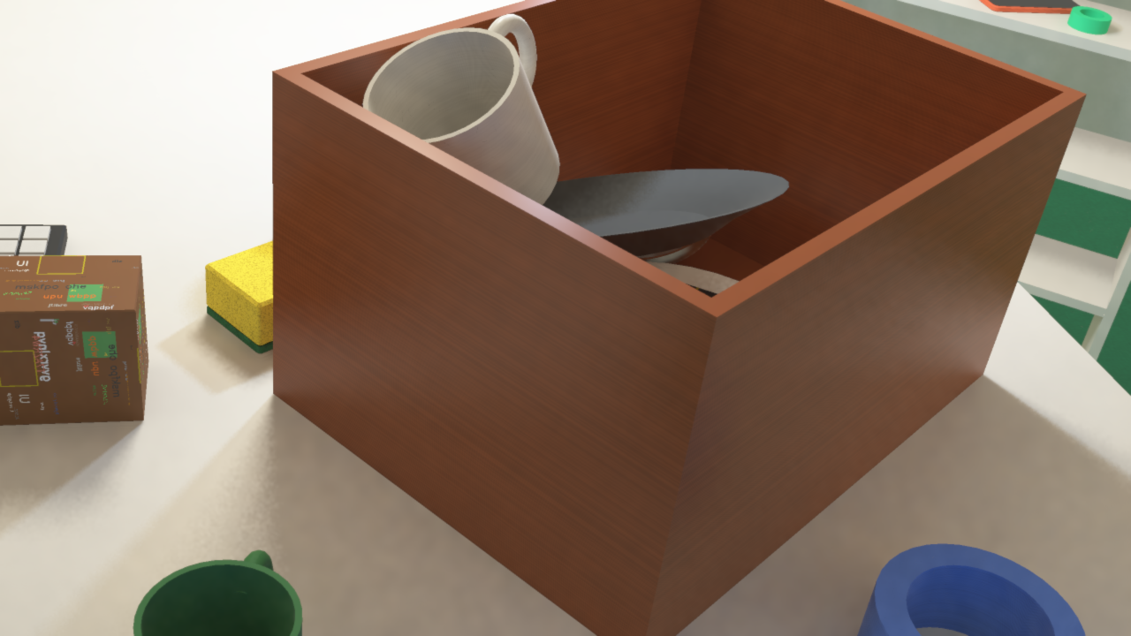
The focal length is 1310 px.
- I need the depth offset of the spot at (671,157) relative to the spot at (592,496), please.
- 39.8 cm
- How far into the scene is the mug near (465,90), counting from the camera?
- 75.8 cm
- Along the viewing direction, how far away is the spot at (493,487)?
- 71.0 cm
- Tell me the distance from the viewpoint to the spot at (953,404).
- 91.2 cm
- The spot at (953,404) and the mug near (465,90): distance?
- 40.9 cm
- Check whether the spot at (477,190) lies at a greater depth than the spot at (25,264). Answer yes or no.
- no
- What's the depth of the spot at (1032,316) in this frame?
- 102.3 cm
